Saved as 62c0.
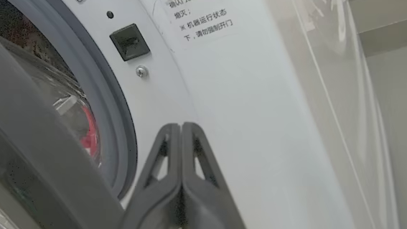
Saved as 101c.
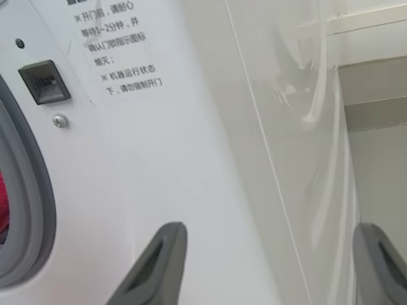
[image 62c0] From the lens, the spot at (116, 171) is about 30.7 centimeters away.
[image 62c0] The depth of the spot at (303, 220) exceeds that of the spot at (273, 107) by 5.2 centimeters.
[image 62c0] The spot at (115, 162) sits 30.2 centimeters from the camera.
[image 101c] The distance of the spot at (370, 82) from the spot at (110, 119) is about 88.6 centimeters.
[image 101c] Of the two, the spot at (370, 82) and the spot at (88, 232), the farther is the spot at (370, 82).
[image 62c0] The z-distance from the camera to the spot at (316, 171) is 22.1 centimeters.
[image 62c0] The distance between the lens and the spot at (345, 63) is 35.7 centimeters.
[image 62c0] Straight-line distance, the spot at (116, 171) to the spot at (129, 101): 8.0 centimeters.
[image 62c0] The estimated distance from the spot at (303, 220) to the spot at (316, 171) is 5.0 centimeters.
